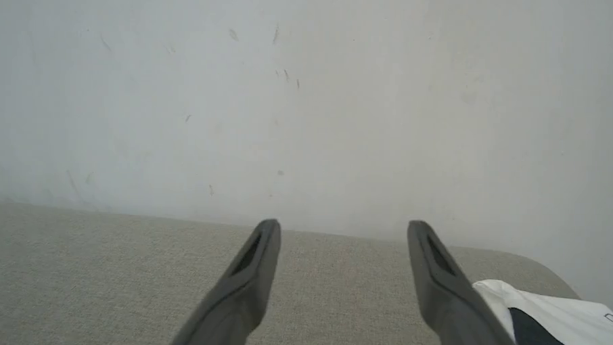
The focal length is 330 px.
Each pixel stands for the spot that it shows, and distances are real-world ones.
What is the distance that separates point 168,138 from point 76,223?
0.188 metres

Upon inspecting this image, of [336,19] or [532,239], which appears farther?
[532,239]

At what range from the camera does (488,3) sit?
1.464ft

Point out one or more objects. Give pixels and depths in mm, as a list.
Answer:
- garment (590, 343): 269 mm

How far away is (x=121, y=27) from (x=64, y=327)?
42.7 centimetres

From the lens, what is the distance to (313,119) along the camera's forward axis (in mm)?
545

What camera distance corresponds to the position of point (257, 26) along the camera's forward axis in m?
0.503

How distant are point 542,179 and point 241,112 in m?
0.522

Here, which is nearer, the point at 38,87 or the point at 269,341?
the point at 269,341

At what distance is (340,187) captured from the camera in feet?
1.920

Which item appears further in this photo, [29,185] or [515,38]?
[29,185]

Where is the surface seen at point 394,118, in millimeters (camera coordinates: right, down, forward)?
(141, -87, 527)

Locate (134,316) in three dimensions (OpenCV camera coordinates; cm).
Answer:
(-15.3, 12.9, 30.8)

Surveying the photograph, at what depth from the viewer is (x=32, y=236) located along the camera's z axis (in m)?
0.437

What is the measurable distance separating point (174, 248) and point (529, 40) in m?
0.562

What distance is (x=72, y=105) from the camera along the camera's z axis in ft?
1.949

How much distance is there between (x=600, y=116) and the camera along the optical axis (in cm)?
47.7

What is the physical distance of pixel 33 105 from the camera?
604 millimetres
